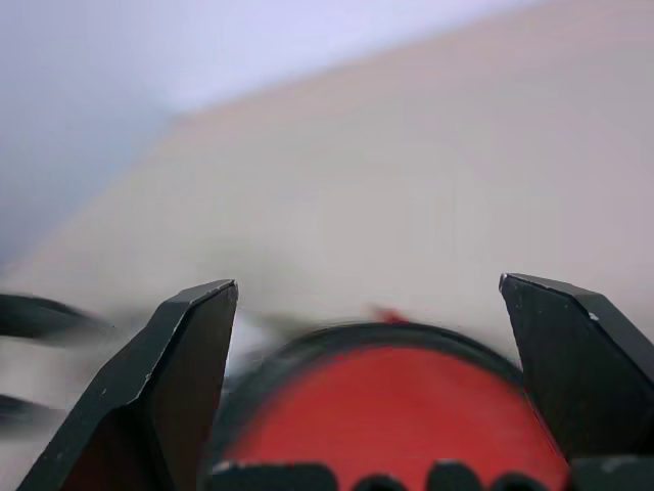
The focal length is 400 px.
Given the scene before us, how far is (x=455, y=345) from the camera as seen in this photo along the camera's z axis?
20.2cm

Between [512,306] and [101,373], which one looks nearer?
[101,373]

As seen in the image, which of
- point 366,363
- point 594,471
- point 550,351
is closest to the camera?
point 594,471

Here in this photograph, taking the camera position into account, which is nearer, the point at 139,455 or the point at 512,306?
the point at 139,455

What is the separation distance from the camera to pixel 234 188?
0.445 m

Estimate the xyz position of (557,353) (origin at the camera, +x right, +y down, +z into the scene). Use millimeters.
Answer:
(46, 21, 78)

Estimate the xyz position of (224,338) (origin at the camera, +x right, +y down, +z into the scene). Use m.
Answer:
(-0.022, 0.021, 0.091)

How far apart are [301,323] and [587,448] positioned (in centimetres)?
19.5

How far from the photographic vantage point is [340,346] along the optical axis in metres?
0.228

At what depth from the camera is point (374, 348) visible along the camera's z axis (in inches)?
8.65

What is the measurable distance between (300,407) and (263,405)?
0.074 ft

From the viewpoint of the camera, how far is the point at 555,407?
3.10 inches

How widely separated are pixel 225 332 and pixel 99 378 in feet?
0.111

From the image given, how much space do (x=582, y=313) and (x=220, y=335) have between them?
7.1 cm

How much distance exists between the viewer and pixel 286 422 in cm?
21.0

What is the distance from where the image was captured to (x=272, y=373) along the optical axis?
0.760 ft

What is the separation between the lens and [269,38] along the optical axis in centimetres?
60.6

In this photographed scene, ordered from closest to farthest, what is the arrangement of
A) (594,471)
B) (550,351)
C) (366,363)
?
(594,471), (550,351), (366,363)

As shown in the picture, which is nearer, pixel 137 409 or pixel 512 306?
pixel 137 409

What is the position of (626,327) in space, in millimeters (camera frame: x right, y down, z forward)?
(51, 14, 67)

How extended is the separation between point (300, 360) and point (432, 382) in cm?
7.5

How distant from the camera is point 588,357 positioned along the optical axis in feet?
0.228
